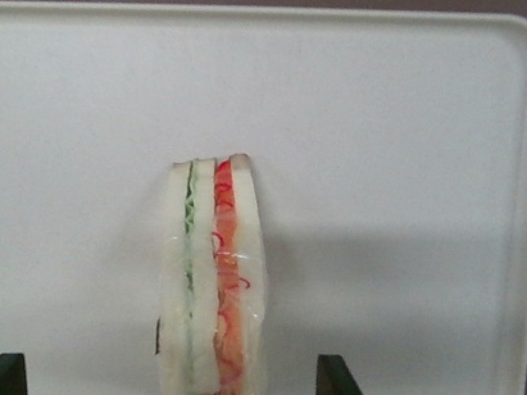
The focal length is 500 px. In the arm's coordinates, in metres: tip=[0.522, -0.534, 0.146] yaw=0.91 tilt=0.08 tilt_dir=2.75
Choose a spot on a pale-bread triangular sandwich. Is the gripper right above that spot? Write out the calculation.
Pale-bread triangular sandwich: pixel (212, 296)
Going straight down, the gripper lands at: (189, 298)
Offset right in the picture ≈ 0.011 m
Offset up in the picture ≈ 0.001 m
Picture right, in the arm's axes = (cos(yaw), sin(yaw)) = (cos(0.91), sin(0.91)) = (0.614, 0.790)
Picture up, in the arm's axes = (-sin(yaw), cos(yaw)) = (-0.790, 0.614)
Move = offset right · picture right + offset up · picture up = 0.011 · (0.614, 0.790) + 0.001 · (-0.790, 0.614) = (0.006, 0.009) m
New position = tip + move = (0.522, -0.534) + (0.006, 0.009) = (0.528, -0.525) m
Distance to move = √(0.006² + 0.009²) = 0.011 m
Lined up (within 0.02 m)? 0.011 < 0.02, so yes
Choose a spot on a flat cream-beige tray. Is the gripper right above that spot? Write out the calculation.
Flat cream-beige tray: pixel (31, 142)
Going straight down, the gripper lands at: (189, 298)
Offset right in the picture ≈ -0.099 m
Offset up in the picture ≈ 0.075 m
Picture right, in the arm's axes = (cos(yaw), sin(yaw)) = (cos(0.91), sin(0.91)) = (0.614, 0.790)
Picture up, in the arm's axes = (-sin(yaw), cos(yaw)) = (-0.790, 0.614)
Move = offset right · picture right + offset up · picture up = -0.099 · (0.614, 0.790) + 0.075 · (-0.790, 0.614) = (-0.120, -0.032) m
New position = tip + move = (0.522, -0.534) + (-0.120, -0.032) = (0.402, -0.566) m
Distance to move = √((-0.120)² + (-0.032)²) = 0.124 m
Lined up (within 0.02 m)? 0.124 ≥ 0.02, so no
